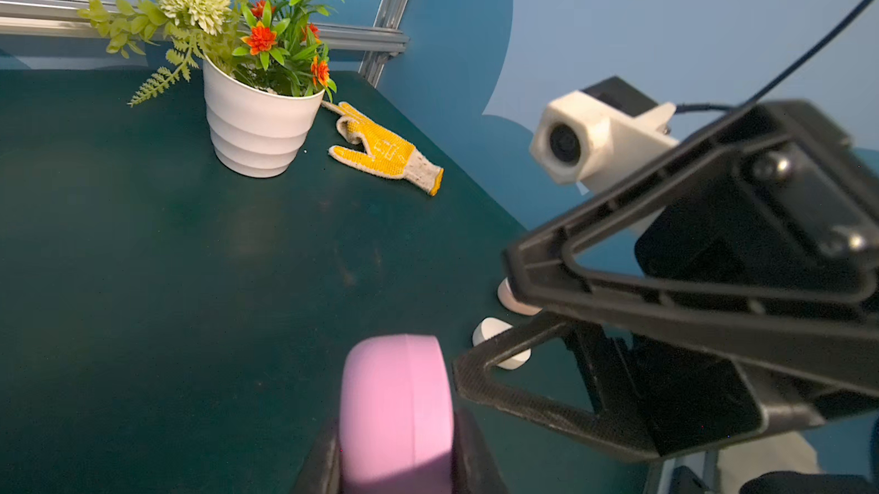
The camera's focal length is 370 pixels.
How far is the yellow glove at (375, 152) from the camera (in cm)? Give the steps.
Actual size: about 17.9 cm
Edges: (337, 128), (437, 192)
Apparent size = sqrt((437 - 337)^2 + (192 - 128)^2) = 119 px
Distance from the camera = focal length * actual size / apparent size = 370 * 17.9 / 119 = 55.7 cm
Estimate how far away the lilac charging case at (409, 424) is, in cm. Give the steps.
Actual size: about 2.4 cm
Edges: (339, 424), (453, 424)
Apparent size = 453 - 339 = 114 px
Distance from the camera = focal length * actual size / apparent size = 370 * 2.4 / 114 = 7.8 cm
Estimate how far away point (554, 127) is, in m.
0.182
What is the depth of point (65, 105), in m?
0.413
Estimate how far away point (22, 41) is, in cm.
41.3
